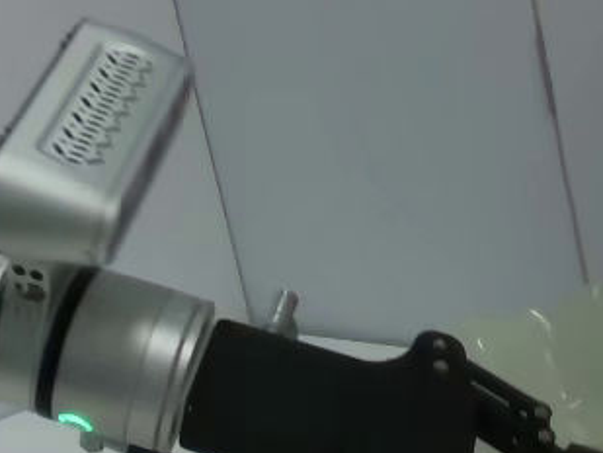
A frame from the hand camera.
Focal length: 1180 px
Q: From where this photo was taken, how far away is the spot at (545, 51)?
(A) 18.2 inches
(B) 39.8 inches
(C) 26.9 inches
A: (C)
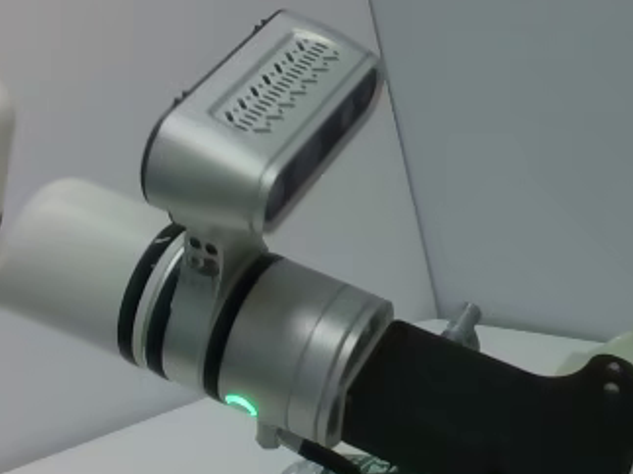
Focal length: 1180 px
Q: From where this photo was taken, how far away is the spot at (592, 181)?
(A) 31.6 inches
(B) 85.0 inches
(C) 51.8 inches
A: (A)
